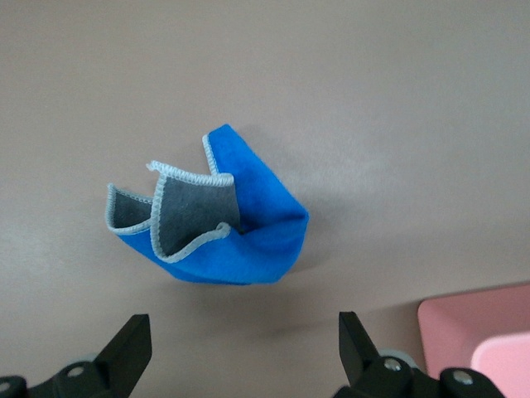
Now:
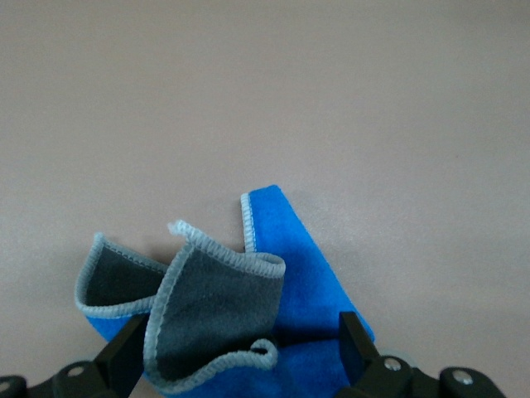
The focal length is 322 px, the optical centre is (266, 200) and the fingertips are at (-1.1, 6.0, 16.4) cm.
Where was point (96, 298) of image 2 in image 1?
[120, 224]
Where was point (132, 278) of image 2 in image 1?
[141, 211]
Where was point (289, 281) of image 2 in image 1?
[244, 189]
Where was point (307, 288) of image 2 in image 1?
[257, 191]
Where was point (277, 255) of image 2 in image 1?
[230, 173]
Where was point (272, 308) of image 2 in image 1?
[231, 207]
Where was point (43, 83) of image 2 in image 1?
[38, 84]
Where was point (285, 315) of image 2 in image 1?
[247, 212]
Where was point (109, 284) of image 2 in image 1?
[127, 216]
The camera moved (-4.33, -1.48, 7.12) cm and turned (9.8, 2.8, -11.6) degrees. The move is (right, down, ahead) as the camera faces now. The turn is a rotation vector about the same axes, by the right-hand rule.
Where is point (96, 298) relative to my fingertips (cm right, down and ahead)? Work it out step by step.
Same point in image 1: (120, 224)
Lens distortion: small
Without the rotation = (120, 224) rotated by (-9.8, -2.8, 11.6) degrees = (90, 248)
Shift in y = 248 - 298 = -50 px
Pixels from centre = 248 - 200 = 48 px
Depth = (focal length × move down - pixels from centre × move ahead) / shift = (322 × (-1.48) - 48 × 7.12) / (-50) = (-476.56 - 341.76) / (-50) = -818.32 / (-50) = 16.4 cm
Right of the camera = (x - centre x) × depth / focal length = (96 - 266) × 16.4 / 322 = -8.7 cm
Down from the camera = (y - centre y) × depth / focal length = (298 - 200) × 16.4 / 322 = 5.0 cm
From the fingertips = (right, down, depth) - fingertips = (-8.7, 5.0, 16.4) - (-1.1, 6.0, 16.4) = (-7.6, -1.0, 0.0) cm
Between the fingers? no
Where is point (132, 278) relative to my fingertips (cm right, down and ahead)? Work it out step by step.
Same point in image 1: (141, 211)
Lens distortion: small
Without the rotation = (141, 211) rotated by (-9.8, -2.8, 11.6) degrees = (115, 239)
Shift in y = 239 - 278 = -39 px
Pixels from centre = 239 - 200 = 39 px
Depth = (focal length × move down - pixels from centre × move ahead) / shift = (322 × (-1.48) - 39 × 7.12) / (-39) = (-476.56 - 277.68) / (-39) = -754.24 / (-39) = 19.3 cm
Right of the camera = (x - centre x) × depth / focal length = (132 - 266) × 19.3 / 322 = -8.0 cm
Down from the camera = (y - centre y) × depth / focal length = (278 - 200) × 19.3 / 322 = 4.7 cm
From the fingertips = (right, down, depth) - fingertips = (-8.0, 4.7, 19.3) - (-1.1, 6.0, 16.4) = (-6.9, -1.3, 2.9) cm
Between the fingers? no
